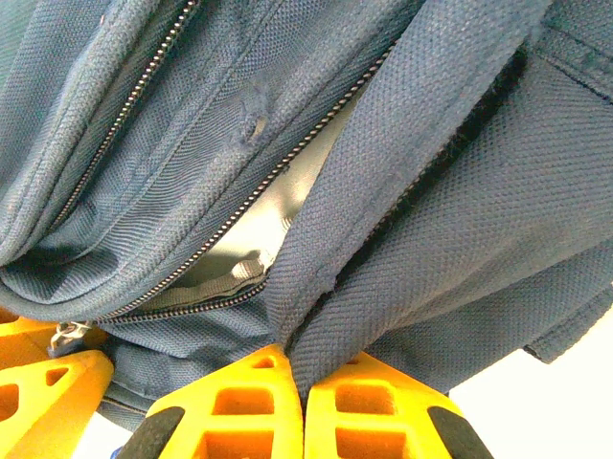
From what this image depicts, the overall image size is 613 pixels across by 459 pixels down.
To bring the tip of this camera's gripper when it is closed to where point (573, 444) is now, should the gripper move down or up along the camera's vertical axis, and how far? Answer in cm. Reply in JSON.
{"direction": "down", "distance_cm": 3.2}

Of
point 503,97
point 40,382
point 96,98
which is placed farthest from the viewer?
point 40,382

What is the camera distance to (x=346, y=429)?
0.059 meters

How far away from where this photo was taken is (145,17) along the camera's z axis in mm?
78

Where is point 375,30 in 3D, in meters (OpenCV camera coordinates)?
(0.013, -0.037, 0.070)

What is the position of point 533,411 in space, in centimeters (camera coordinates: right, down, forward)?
(7.3, 5.9, 11.9)

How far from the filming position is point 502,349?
9.5 centimetres

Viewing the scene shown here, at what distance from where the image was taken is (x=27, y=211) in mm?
103

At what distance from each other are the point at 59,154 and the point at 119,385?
0.260 ft

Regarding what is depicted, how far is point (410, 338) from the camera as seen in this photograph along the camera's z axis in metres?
0.098

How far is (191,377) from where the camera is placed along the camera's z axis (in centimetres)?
11.5

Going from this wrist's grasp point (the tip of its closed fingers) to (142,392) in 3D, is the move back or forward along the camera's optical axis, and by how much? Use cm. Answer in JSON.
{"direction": "forward", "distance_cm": 2.9}

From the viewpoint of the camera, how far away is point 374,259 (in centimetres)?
6.9

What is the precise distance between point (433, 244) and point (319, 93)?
0.039 meters

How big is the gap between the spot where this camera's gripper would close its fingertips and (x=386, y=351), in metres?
0.022

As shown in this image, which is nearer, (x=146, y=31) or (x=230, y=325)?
(x=146, y=31)

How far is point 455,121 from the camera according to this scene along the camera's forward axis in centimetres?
6.0

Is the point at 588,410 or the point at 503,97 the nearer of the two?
the point at 503,97

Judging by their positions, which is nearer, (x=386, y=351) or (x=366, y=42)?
(x=366, y=42)

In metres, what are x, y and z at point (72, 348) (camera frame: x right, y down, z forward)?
(-0.075, 0.040, 0.121)

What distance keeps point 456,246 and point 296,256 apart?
0.097ft

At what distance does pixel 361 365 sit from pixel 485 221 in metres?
0.038

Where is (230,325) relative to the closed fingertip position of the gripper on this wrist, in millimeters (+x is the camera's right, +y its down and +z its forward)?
(-22, -5, 17)

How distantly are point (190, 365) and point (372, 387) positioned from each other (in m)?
0.066

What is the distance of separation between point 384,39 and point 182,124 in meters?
0.050

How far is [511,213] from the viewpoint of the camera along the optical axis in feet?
0.206

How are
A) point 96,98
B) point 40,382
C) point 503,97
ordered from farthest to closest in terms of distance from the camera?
point 40,382
point 96,98
point 503,97
